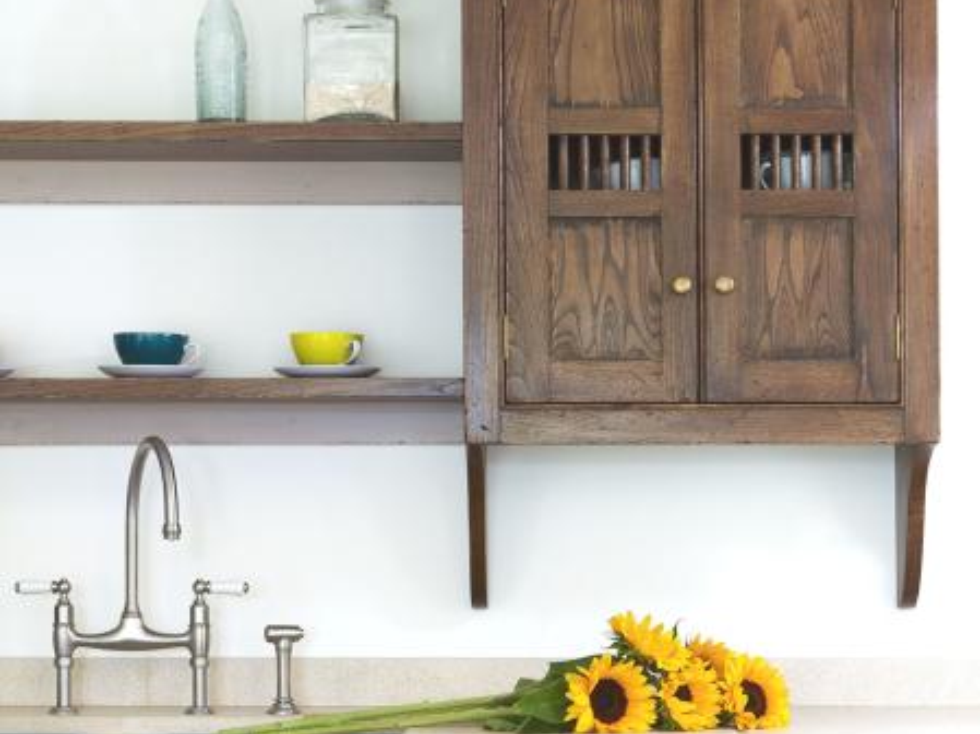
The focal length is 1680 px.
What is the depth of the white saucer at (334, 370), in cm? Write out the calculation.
Edge pixels: (276, 372), (379, 370)
Physical size ≈ 14.8 cm
Size in the image = √((379 - 276)² + (372 - 370)²) = 103 px
Depth = focal length · physical size / size in the image = 1680 · 14.8 / 103 = 241.4 cm
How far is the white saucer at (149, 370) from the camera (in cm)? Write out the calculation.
Edge pixels: (99, 370), (202, 370)
Physical size ≈ 14.7 cm
Size in the image = 202 - 99 = 103 px
Depth = focal length · physical size / size in the image = 1680 · 14.7 / 103 = 239.8 cm
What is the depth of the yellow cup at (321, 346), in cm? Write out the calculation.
Edge pixels: (290, 348), (362, 348)
Physical size ≈ 10.5 cm
Size in the image = 362 - 290 = 72 px
Depth = focal length · physical size / size in the image = 1680 · 10.5 / 72 = 245.0 cm
